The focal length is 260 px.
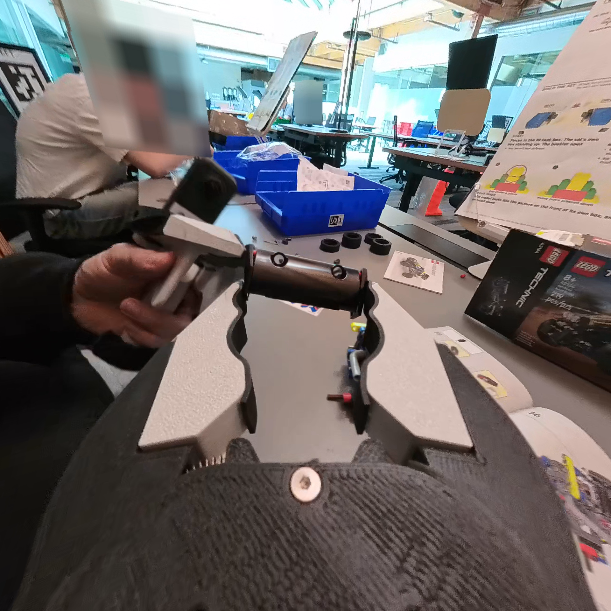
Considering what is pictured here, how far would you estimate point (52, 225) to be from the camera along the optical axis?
999mm

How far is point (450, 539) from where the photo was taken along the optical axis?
0.141ft

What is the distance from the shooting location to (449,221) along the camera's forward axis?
311.9cm

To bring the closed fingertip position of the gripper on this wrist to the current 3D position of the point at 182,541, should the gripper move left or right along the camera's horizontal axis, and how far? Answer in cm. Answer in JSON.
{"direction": "left", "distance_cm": 2.0}

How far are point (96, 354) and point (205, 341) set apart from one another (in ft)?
0.57

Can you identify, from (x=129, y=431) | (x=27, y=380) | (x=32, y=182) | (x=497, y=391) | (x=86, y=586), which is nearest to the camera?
(x=86, y=586)

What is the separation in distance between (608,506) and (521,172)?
46.2 cm

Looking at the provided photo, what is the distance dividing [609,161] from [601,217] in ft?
0.27

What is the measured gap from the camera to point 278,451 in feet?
0.73

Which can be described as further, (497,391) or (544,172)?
(544,172)

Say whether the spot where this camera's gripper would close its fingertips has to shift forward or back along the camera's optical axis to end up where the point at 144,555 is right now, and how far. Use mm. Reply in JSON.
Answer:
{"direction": "back", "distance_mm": 112}

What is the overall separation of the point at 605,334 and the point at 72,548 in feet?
1.47

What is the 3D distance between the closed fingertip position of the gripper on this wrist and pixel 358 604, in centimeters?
12.9

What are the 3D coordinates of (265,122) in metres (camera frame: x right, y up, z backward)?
(-0.183, 0.849, -1.186)

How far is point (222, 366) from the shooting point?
8.0cm

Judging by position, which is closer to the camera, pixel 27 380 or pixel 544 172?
pixel 27 380

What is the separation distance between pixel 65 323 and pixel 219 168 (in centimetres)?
19.4

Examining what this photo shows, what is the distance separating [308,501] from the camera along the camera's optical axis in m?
0.05

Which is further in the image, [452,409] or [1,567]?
[1,567]

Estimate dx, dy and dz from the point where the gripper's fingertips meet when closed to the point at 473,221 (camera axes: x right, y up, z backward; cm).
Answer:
(31.1, 14.1, -32.3)

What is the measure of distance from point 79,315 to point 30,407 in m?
0.08

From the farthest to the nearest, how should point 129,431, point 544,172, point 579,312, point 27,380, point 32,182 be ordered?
1. point 32,182
2. point 544,172
3. point 579,312
4. point 27,380
5. point 129,431

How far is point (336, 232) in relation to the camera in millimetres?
649

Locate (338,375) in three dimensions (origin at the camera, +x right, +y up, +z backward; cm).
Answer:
(3.8, -8.0, -29.2)

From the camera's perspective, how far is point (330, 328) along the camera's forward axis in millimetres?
357

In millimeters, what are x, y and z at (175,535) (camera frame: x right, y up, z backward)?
(-22, -39, -43)

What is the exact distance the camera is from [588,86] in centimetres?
39.0
